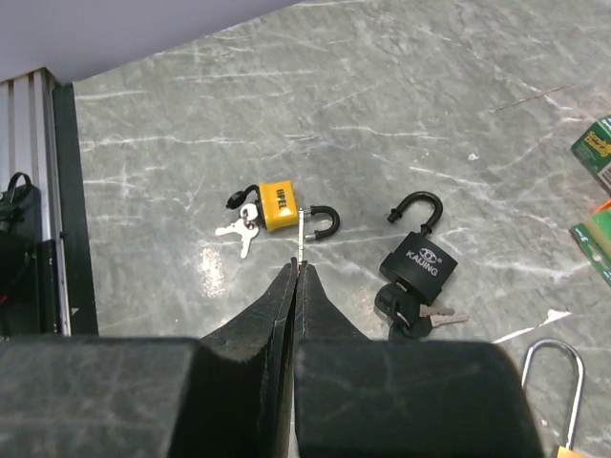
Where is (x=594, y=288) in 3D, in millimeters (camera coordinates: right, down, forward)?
(258, 56, 339)

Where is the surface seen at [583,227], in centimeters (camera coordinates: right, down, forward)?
(26.1, 0.1, 35.7)

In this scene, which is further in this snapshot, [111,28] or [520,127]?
[111,28]

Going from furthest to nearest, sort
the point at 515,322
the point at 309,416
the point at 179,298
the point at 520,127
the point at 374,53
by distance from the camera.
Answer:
1. the point at 374,53
2. the point at 520,127
3. the point at 179,298
4. the point at 515,322
5. the point at 309,416

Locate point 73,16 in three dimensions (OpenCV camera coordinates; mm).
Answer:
(-311, -274, 484)

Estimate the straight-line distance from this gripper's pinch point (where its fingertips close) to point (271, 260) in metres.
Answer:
0.240

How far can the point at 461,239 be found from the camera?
371mm

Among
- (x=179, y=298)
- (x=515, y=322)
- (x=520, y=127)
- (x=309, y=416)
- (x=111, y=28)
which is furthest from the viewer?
(x=111, y=28)

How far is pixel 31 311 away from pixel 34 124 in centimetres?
26.4

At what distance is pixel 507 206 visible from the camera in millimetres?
380

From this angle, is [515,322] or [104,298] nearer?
[515,322]

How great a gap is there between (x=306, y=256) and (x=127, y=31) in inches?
16.45

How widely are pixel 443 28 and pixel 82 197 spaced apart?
0.501 m

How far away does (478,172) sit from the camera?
0.398 metres

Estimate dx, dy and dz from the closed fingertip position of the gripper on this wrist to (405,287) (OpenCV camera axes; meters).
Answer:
(0.089, 0.037, 0.191)

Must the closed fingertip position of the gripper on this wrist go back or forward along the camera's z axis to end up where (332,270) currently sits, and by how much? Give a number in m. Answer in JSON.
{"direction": "forward", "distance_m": 0.225}

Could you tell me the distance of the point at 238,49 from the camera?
0.511 meters

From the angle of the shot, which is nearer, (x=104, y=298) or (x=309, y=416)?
(x=309, y=416)

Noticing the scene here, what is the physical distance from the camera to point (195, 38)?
0.556 metres

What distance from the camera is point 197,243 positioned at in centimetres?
40.3

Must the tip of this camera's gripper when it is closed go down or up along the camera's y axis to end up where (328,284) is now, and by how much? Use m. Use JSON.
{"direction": "down", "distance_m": 0.038}

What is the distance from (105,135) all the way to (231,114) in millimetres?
167

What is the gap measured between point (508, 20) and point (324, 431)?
584 millimetres

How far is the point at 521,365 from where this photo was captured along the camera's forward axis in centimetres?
32.2

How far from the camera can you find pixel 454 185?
1.296 feet

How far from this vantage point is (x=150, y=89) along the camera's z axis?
1.644 feet

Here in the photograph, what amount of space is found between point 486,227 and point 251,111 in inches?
11.91
